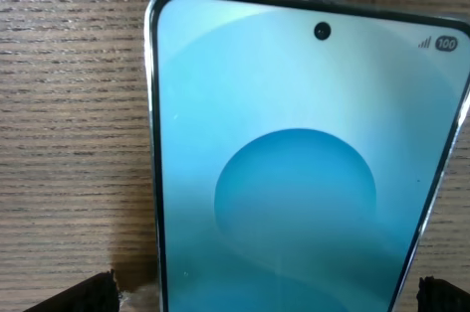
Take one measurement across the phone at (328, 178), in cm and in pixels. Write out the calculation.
Physical span ≈ 7.2 cm
Edges: (154, 178), (439, 178)
Apparent span = 439 - 154 = 285 px
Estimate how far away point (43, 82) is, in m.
0.076
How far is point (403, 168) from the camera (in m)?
0.080
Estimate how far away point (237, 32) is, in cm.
6.6
